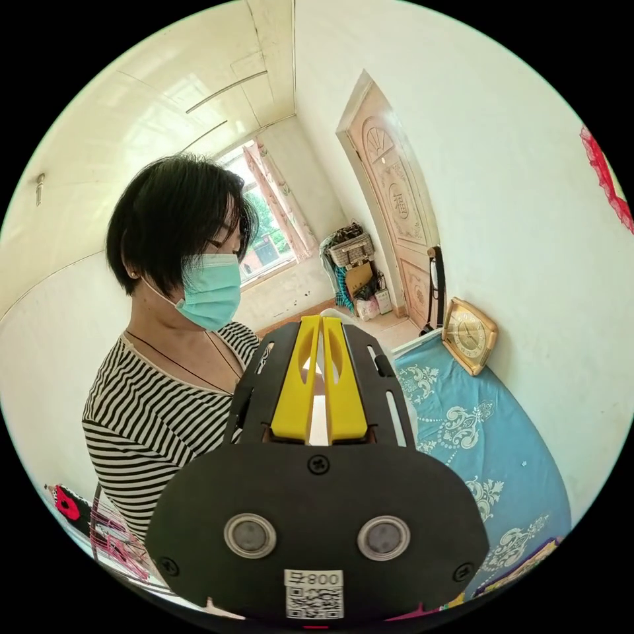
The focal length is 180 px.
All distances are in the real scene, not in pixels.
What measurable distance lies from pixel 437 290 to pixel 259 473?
132.5 cm

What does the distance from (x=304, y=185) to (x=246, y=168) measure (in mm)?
1029

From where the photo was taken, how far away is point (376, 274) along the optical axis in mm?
2361

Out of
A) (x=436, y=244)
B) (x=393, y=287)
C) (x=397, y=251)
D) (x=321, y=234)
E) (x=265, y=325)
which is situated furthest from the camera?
(x=265, y=325)

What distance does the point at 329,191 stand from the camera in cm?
234.3

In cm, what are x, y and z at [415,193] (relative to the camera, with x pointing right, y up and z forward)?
(60.3, 80.5, 89.6)

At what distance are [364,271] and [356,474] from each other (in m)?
2.473

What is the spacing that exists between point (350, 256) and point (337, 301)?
94.9cm

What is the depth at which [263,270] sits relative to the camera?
2.946 m

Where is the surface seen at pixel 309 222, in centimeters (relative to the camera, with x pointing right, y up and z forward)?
(-14.1, 151.1, 253.9)

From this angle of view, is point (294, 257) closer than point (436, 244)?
No

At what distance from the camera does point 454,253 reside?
0.769 meters

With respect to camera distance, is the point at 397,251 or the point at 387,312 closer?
the point at 397,251

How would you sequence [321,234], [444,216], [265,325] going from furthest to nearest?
[265,325], [321,234], [444,216]

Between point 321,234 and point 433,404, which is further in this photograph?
point 321,234

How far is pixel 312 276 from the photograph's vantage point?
2952mm

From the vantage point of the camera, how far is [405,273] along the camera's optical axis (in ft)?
5.718

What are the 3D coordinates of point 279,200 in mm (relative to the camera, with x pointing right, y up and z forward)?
(-577, 1808, 2354)

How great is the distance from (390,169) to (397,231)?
0.581 metres

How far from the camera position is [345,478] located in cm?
4.1

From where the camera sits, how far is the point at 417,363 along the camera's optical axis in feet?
3.394

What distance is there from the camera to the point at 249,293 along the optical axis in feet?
9.892

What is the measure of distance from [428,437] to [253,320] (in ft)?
10.414
